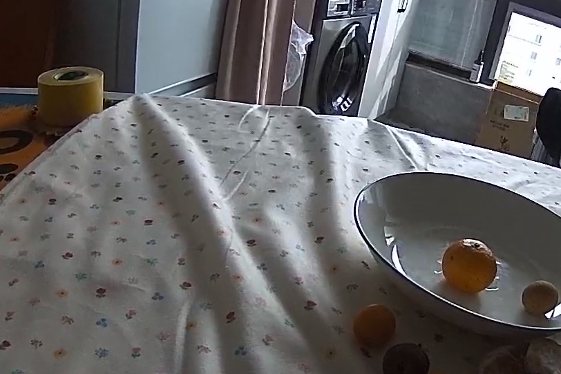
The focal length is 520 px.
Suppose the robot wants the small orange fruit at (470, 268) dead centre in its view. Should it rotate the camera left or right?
right

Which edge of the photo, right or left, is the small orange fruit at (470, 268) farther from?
left

